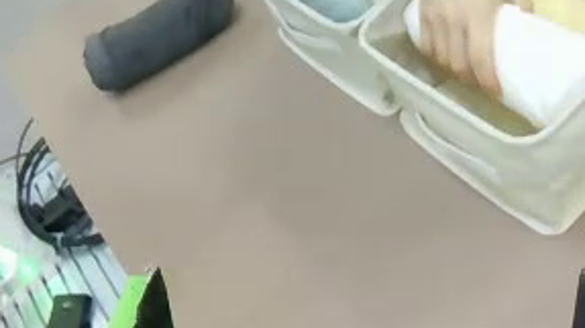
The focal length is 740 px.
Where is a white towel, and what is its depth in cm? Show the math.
Pixel: (549, 62)
Opposite edges: (510, 107), (558, 27)
Apparent size = sqrt((558 - 510)**2 + (107 - 27)**2) = 93 px
Actual size ~ 7.8 cm
Distance from the camera = focal length * actual size / apparent size = 740 * 7.8 / 93 = 62.1 cm
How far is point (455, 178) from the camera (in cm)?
70.7
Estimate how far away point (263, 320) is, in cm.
68.3
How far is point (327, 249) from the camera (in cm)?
70.9
